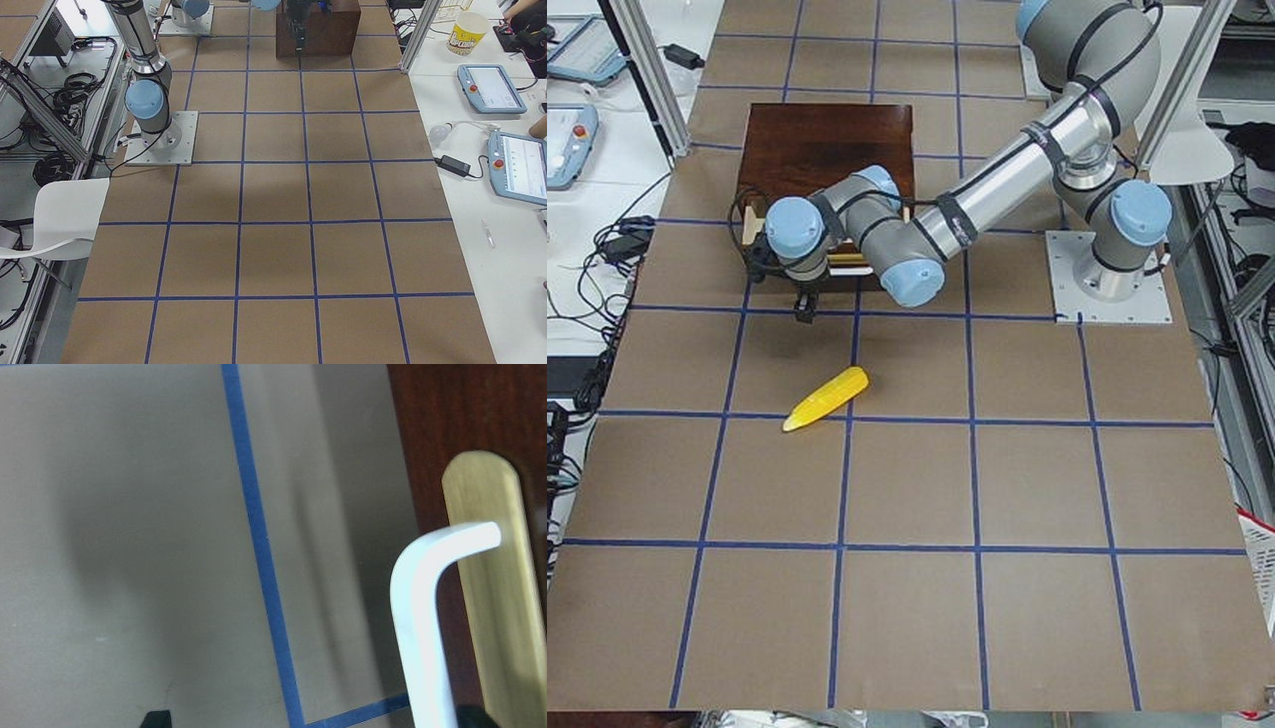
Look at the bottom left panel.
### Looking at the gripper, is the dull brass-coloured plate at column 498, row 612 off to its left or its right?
right

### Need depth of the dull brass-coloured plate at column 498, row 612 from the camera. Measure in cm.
14.8

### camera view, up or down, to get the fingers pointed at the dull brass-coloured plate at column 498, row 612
up

